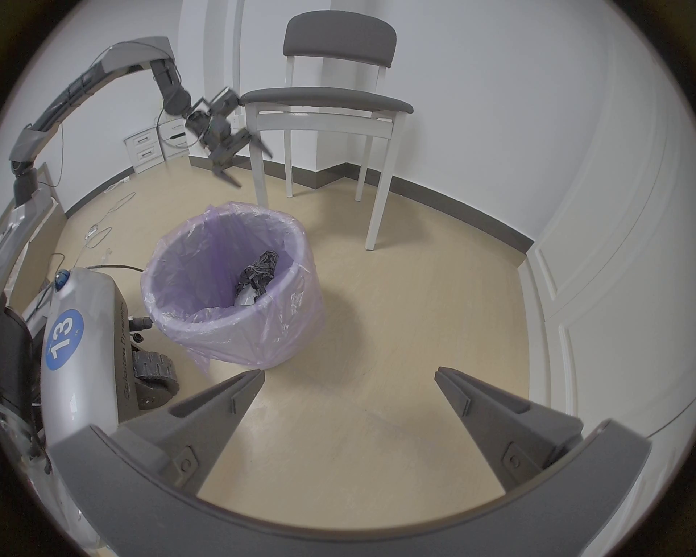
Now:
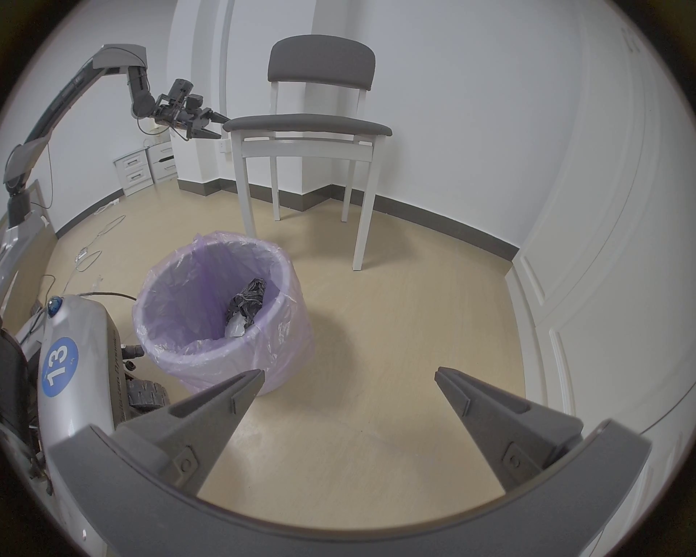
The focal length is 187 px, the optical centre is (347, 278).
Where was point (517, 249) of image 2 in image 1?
[532, 242]
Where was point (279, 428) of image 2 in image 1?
[284, 402]
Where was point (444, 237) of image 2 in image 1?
[459, 223]
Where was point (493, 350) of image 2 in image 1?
[500, 341]
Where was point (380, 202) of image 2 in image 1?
[396, 183]
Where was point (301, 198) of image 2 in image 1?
[315, 175]
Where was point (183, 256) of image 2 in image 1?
[195, 226]
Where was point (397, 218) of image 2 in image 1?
[412, 201]
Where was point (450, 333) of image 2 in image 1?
[459, 319]
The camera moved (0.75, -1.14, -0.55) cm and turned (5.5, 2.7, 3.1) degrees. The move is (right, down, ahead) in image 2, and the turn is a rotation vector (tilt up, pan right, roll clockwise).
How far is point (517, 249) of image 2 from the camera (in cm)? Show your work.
Match in image 1: (532, 242)
Lens distortion: too large to triangulate
Depth by eye ≈ 79.1 cm
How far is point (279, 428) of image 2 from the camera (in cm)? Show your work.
Match in image 1: (284, 402)
Lens distortion: too large to triangulate
Depth by eye ≈ 28.3 cm
